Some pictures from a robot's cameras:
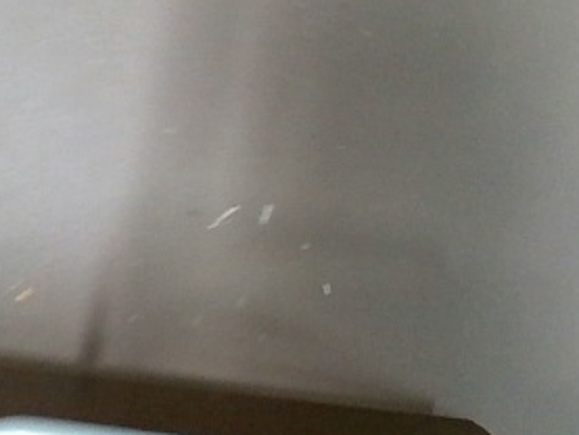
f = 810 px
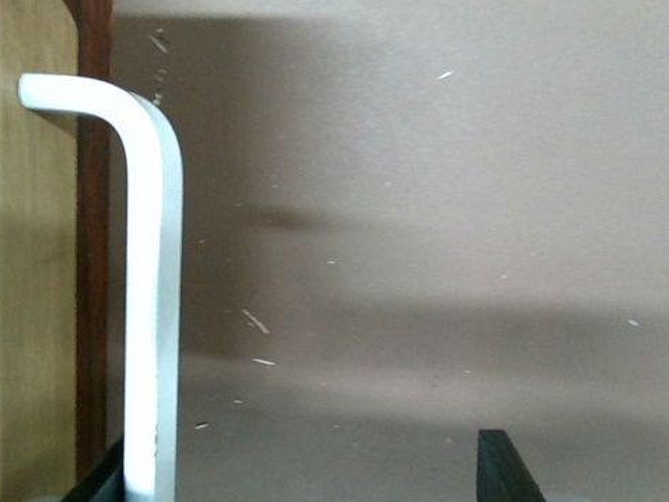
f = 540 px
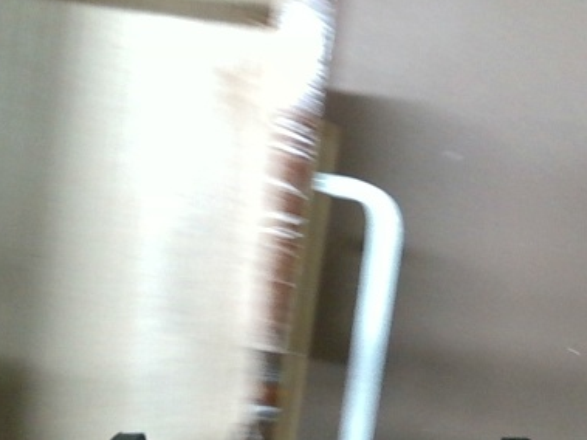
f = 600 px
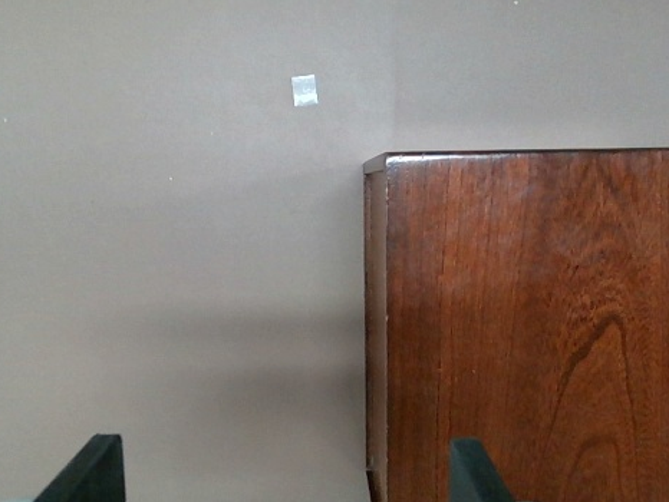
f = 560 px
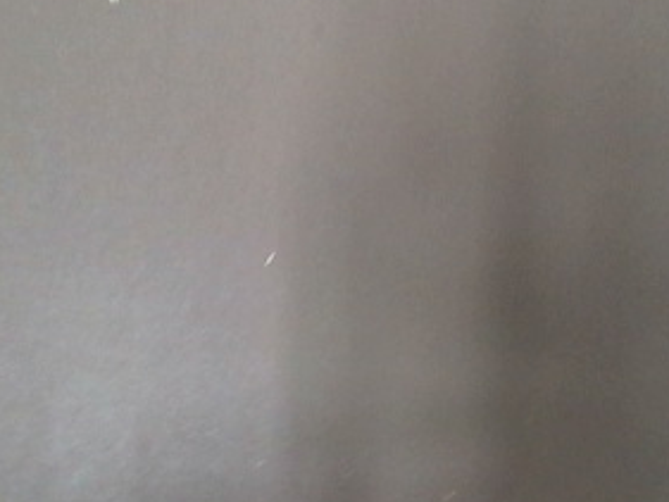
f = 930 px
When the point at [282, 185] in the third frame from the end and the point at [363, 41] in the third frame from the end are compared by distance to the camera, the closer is the point at [282, 185] in the third frame from the end.
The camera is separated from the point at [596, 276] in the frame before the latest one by 15in.
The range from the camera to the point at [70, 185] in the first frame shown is 15in.
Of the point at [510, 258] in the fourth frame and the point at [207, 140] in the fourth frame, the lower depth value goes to the point at [510, 258] in the fourth frame.
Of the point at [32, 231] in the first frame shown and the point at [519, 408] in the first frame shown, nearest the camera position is the point at [32, 231] in the first frame shown.
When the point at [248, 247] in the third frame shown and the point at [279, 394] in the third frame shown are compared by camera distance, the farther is the point at [248, 247] in the third frame shown.
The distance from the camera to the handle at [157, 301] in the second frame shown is 4in.
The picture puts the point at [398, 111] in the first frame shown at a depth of 16in.
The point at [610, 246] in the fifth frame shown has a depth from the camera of 13in.
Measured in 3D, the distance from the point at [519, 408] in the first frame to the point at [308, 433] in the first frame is 6in.
